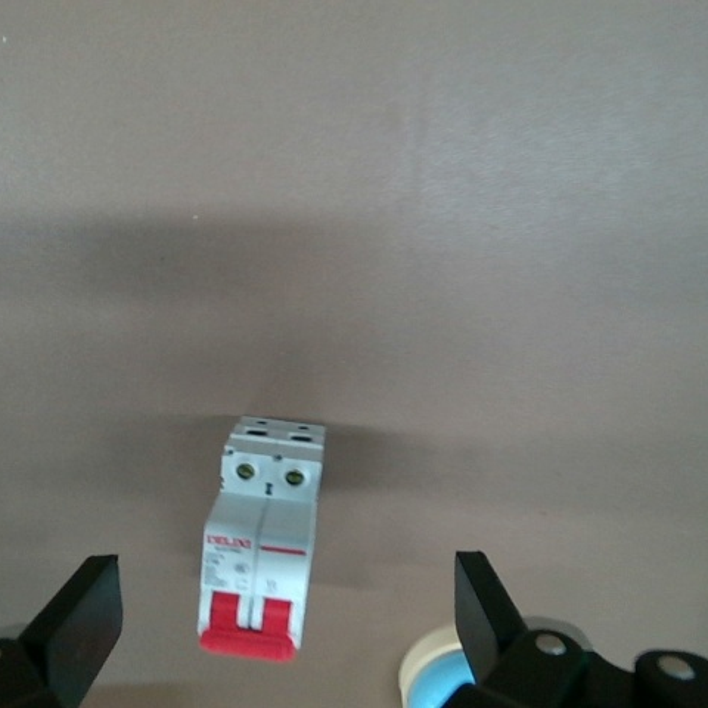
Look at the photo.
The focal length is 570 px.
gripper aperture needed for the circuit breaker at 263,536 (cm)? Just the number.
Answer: 3.7
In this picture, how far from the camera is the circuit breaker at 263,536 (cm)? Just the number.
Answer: 19.0
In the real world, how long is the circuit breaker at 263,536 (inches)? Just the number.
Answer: 3.5
